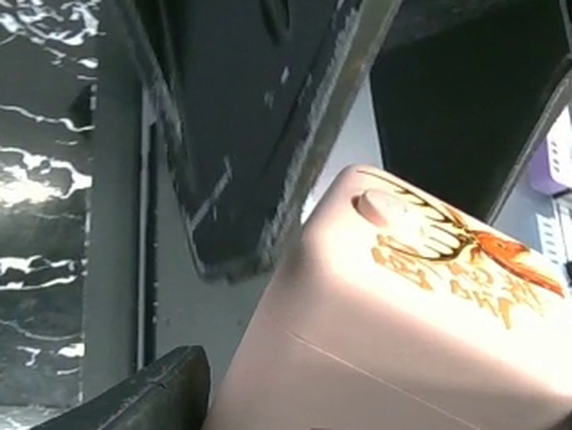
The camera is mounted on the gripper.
In the depth comparison of the spot at (x=551, y=366) and the spot at (x=196, y=357), the closer one is the spot at (x=551, y=366).
In the depth comparison of the pink socket cube near (x=403, y=382) and the spot at (x=42, y=411), the closer one is the pink socket cube near (x=403, y=382).
In the depth comparison of the spot at (x=398, y=418) and the spot at (x=15, y=326), the closer one is the spot at (x=398, y=418).
Straight-line distance, the spot at (x=398, y=418) to the pink socket cube near (x=403, y=382): 7 millimetres.
The range from the camera to the spot at (x=369, y=402) is 115 millimetres.
Relative to the camera, the spot at (x=387, y=8) sits at a depth of 97 millimetres.
